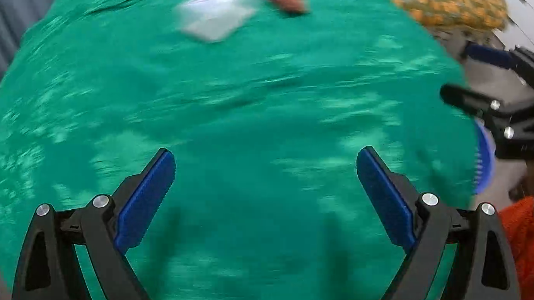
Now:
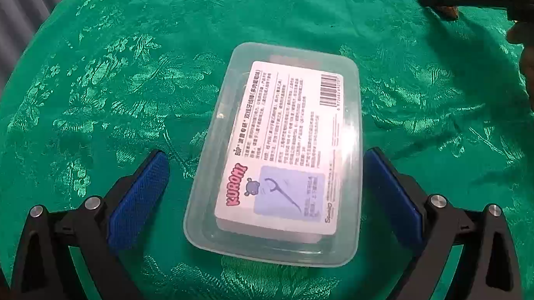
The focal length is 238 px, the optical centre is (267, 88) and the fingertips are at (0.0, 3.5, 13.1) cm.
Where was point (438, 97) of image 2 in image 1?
[246, 77]
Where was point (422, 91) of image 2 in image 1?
[233, 75]
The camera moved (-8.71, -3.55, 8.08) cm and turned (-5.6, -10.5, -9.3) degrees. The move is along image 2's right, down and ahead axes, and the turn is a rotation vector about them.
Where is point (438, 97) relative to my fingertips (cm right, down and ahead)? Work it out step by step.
Same point in image 1: (246, 77)
Lens distortion: too large to triangulate
Estimated depth ≈ 13.0 cm
Right of the camera ≈ 11.6 cm
Down from the camera ≈ 0.7 cm
Offset = (right, down, depth) - fingertips = (11.6, 0.7, 13.0) - (0.0, 3.5, 13.1) = (11.6, -2.8, -0.1) cm
Would closing now pinch that exact spot? no
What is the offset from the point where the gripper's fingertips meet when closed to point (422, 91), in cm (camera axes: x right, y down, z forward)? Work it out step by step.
Same point in image 1: (233, 75)
Lens distortion: too large to triangulate
Estimated depth ≈ 13.3 cm
Right of the camera ≈ 10.3 cm
Down from the camera ≈ 0.2 cm
Offset = (right, down, depth) - fingertips = (10.3, 0.2, 13.3) - (0.0, 3.5, 13.1) = (10.3, -3.3, 0.2) cm
Would closing now pinch that exact spot? no
